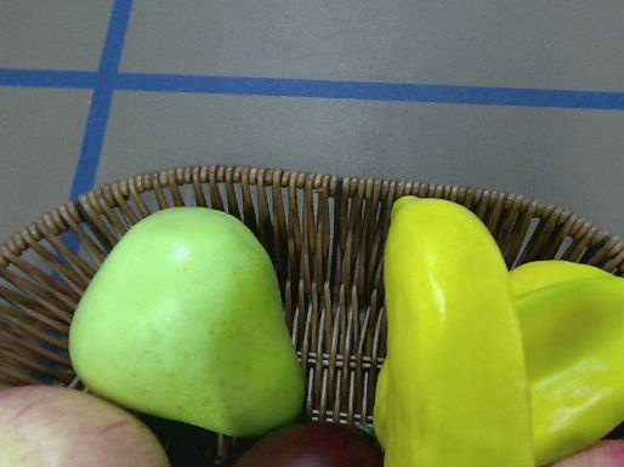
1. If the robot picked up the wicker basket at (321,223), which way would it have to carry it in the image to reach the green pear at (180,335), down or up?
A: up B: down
B
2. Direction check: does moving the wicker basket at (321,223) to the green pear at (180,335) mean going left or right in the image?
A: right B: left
B
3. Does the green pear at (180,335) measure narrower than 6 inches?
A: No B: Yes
B
